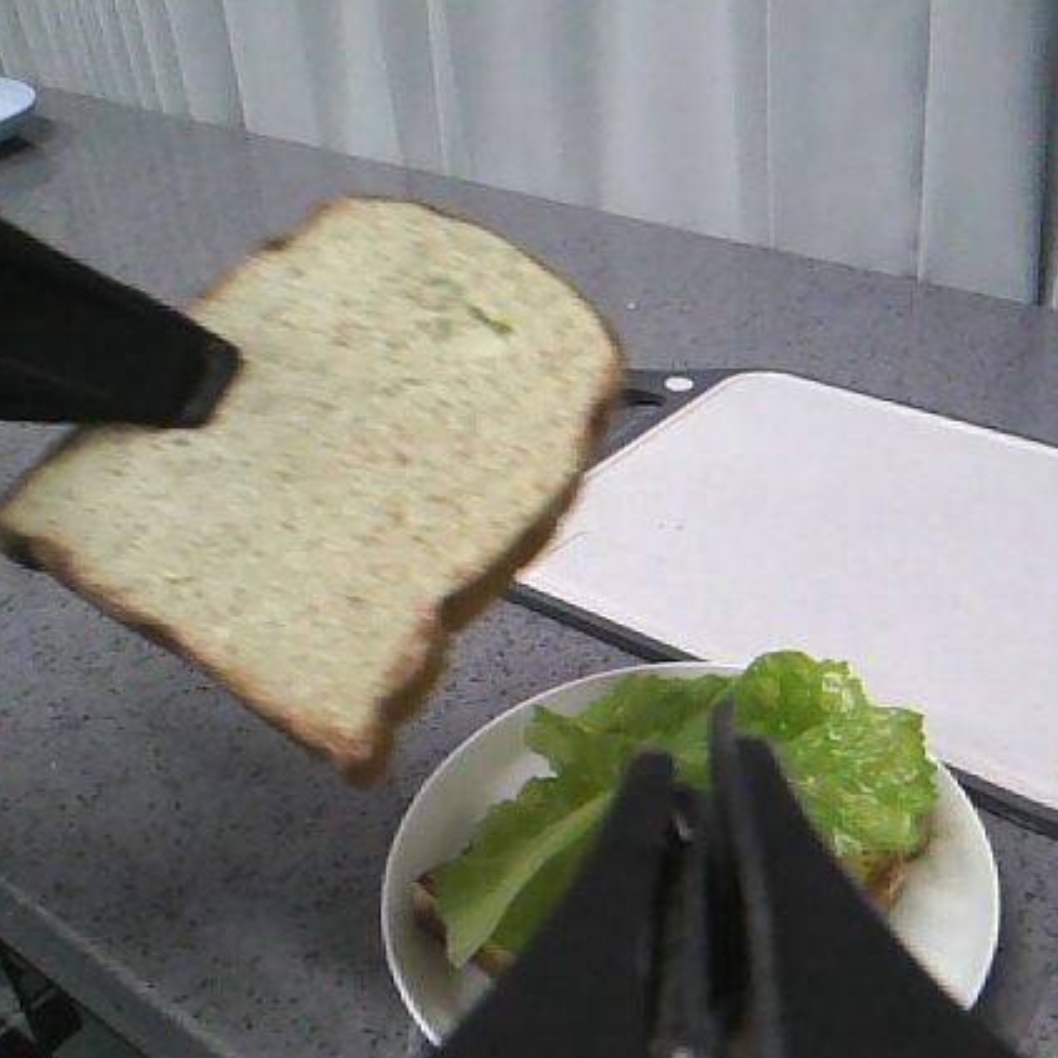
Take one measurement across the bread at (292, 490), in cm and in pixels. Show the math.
Physical span ≈ 13.2 cm
Edge pixels: (180, 650), (479, 228)
Span in the image = √((479 − 180)² + (650 − 228)²) = 517 px
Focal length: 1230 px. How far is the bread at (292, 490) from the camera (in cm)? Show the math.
Distance from the camera = focal length × physical span / span in the image = 1230 × 13.2 / 517 = 31.4 cm
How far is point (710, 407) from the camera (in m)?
0.662
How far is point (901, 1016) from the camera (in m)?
0.071
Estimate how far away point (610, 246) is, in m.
0.892
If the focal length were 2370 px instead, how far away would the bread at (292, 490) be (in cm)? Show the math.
Distance from the camera = focal length × physical span / span in the image = 2370 × 13.2 / 517 = 60.5 cm
